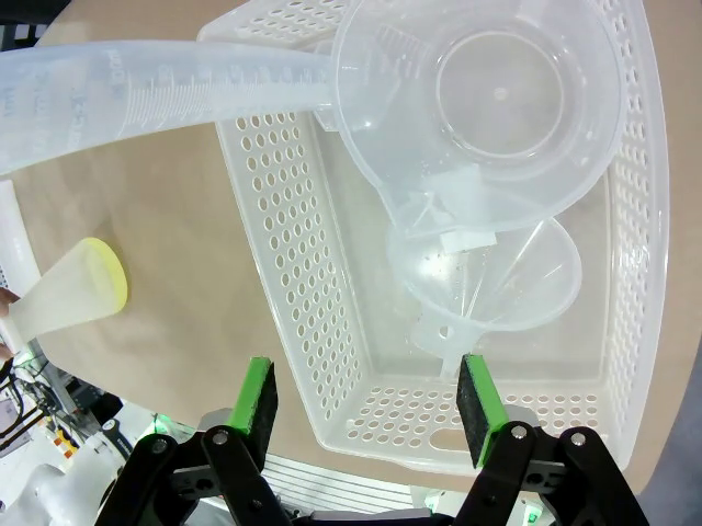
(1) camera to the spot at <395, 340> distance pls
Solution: 30.7 cm.
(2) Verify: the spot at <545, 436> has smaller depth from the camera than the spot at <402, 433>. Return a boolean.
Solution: True
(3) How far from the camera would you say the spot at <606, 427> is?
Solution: 20.6 cm.
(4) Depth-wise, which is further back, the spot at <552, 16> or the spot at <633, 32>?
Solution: The spot at <552, 16>.
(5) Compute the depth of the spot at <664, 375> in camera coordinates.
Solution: 22.3 cm.
